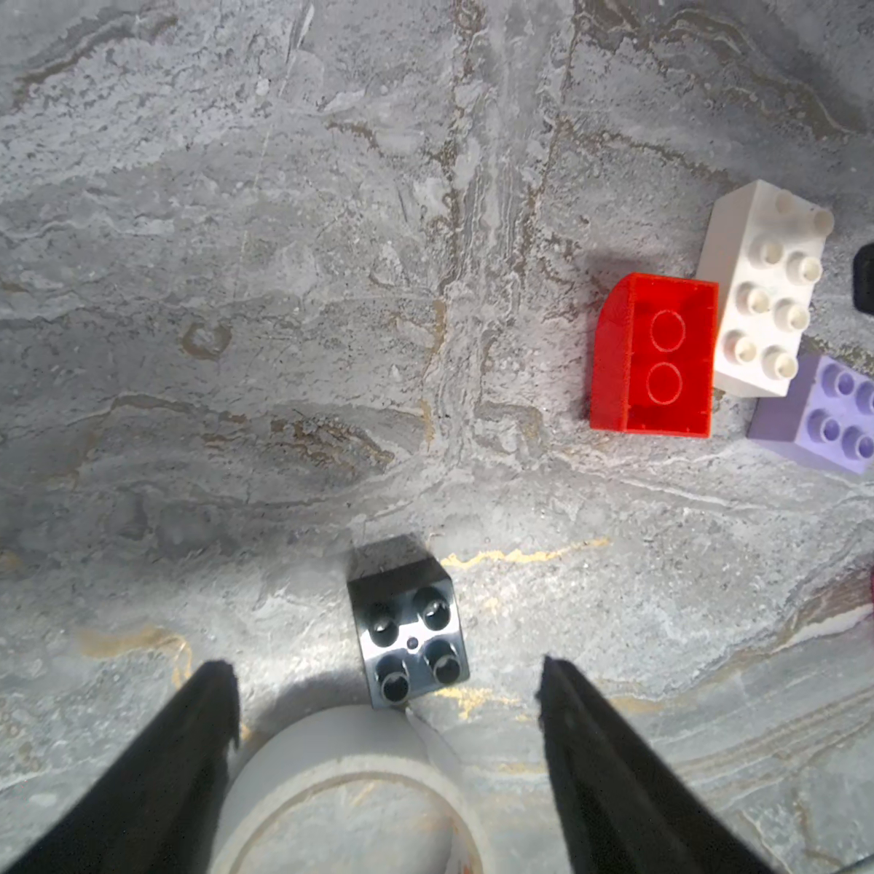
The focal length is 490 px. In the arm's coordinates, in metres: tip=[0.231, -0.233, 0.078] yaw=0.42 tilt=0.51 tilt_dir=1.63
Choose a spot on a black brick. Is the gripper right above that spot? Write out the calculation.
Black brick: pixel (410, 631)
Going straight down, the gripper lands at: (352, 583)
Offset right in the image ≈ 0.017 m
Offset up in the image ≈ -0.012 m
Image right, in the arm's axes = (cos(yaw), sin(yaw)) = (cos(0.42), sin(0.42)) = (0.913, 0.408)
Image up, in the arm's axes = (-sin(yaw), cos(yaw)) = (-0.408, 0.913)
Move = offset right × image right + offset up × image up = 0.017 × (0.913, 0.408) + (-0.012) × (-0.408, 0.913) = (0.020, -0.004) m
Goal = tip + move = (0.231, -0.233) + (0.020, -0.004) = (0.251, -0.237) m
Distance to move = √(0.020² + (-0.004)²) = 0.02040 m
Lined up (within 0.02 m)? 0.02040 ≥ 0.02, so no
